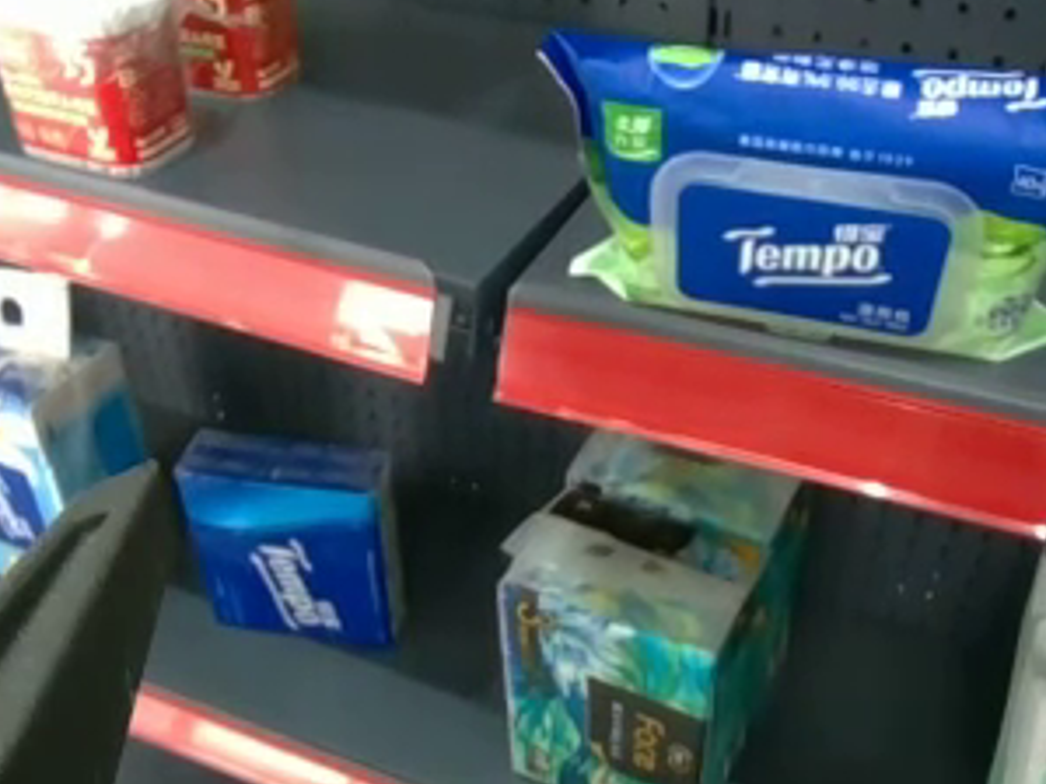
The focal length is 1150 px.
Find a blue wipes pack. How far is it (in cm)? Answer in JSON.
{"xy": [851, 176], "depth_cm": 36.4}
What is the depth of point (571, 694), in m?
0.634
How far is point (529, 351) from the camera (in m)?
0.442
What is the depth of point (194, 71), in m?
0.555
